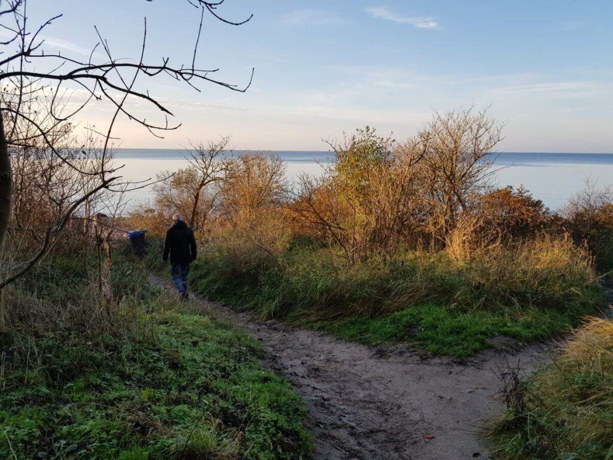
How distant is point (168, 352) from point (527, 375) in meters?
4.75

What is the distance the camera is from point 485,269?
9.34 metres

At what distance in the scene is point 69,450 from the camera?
3.10 metres

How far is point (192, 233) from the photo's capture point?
36.6 ft

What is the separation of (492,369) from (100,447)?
5.37 metres

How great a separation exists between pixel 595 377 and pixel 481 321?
307 cm

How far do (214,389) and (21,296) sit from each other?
10.1ft

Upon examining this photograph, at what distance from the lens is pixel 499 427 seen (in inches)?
184

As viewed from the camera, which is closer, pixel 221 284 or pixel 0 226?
pixel 0 226

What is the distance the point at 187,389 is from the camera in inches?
179

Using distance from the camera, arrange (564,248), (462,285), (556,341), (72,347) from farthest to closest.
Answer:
1. (564,248)
2. (462,285)
3. (556,341)
4. (72,347)

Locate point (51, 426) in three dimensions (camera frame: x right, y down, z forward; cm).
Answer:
(-191, 147, 336)

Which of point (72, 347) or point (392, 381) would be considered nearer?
point (72, 347)

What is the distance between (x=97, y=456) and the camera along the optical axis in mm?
3123

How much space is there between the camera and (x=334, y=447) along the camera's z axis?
15.2 feet

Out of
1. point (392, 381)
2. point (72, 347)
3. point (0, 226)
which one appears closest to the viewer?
point (0, 226)

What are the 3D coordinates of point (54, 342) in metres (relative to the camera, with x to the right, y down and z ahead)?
(-2.62, 1.17, 4.67)

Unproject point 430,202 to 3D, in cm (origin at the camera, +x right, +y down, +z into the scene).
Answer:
(391, -86, 1413)

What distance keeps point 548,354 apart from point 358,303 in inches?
136

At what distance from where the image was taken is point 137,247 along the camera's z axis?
16.4m

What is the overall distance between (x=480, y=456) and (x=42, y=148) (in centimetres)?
895

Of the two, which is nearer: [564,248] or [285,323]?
[285,323]

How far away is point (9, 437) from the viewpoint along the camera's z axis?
10.2 feet
